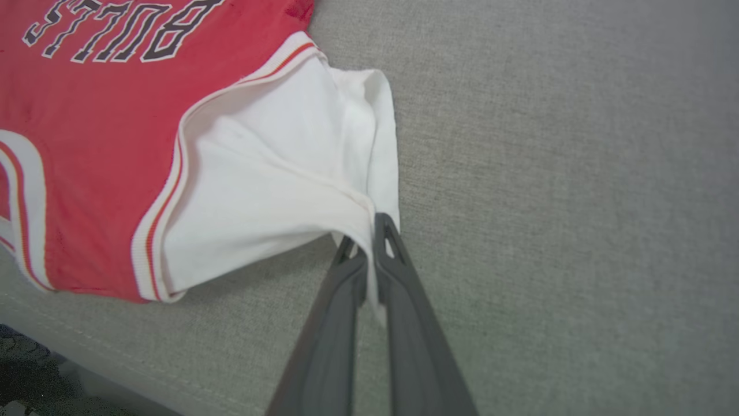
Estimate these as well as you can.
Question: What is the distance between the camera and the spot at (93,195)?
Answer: about 5.7 inches

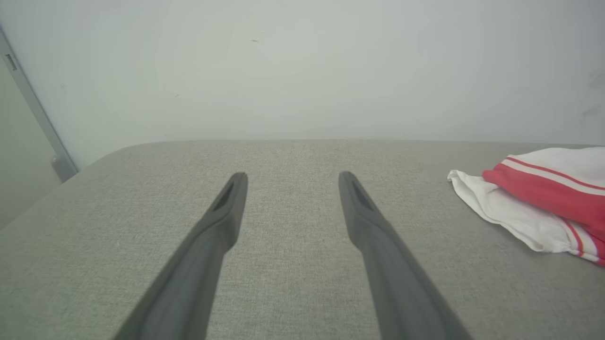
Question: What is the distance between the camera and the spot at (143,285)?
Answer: about 7.7 inches

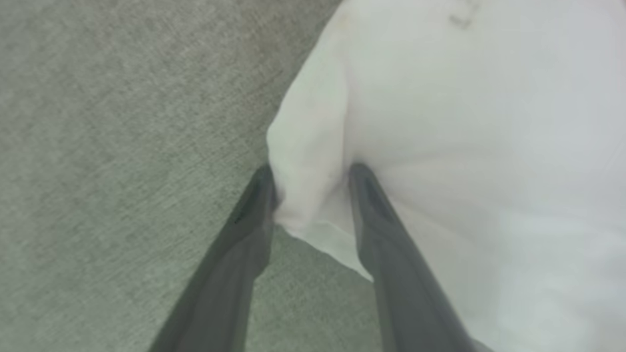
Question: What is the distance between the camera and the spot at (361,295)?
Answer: about 4.1 inches

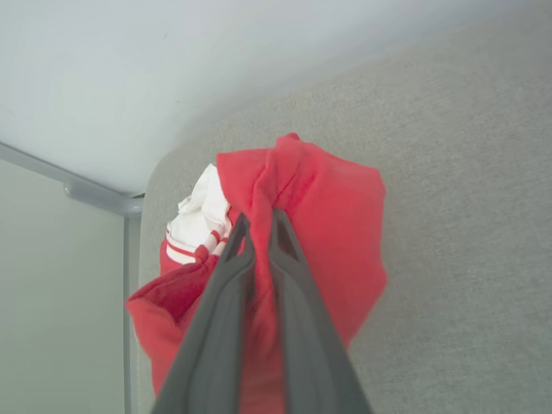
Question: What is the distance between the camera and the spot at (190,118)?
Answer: about 20.7 inches

